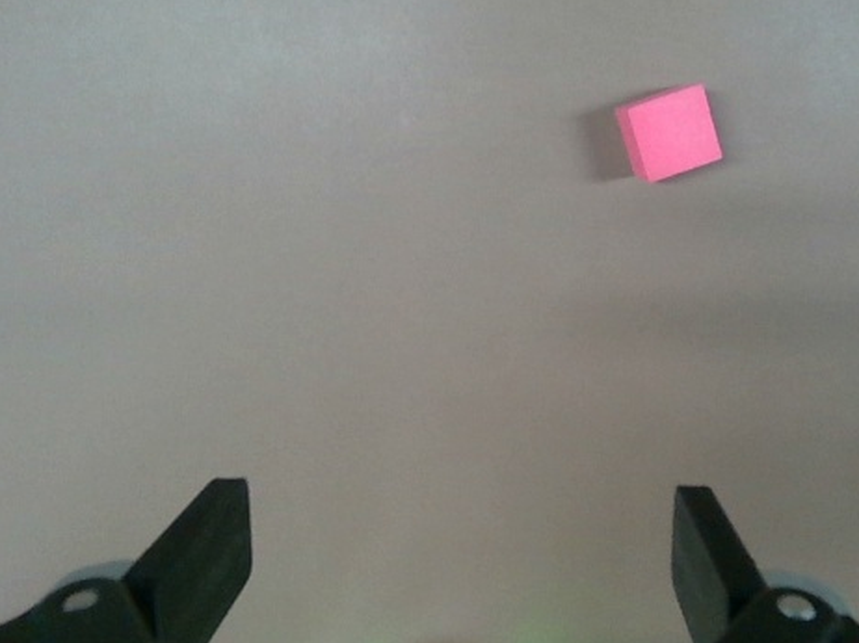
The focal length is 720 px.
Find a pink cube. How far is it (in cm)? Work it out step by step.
Position in the image: (670, 132)
Edges: (628, 147), (711, 119)
Apparent size = √((711 − 628)² + (147 − 119)²) = 88 px
Real size ≈ 6.5 cm
Distance = focal length × real size ÷ apparent size = 720 × 6.5 ÷ 88 = 53.2 cm
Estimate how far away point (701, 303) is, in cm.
63.0
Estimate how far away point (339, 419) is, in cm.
65.3
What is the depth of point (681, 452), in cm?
65.9
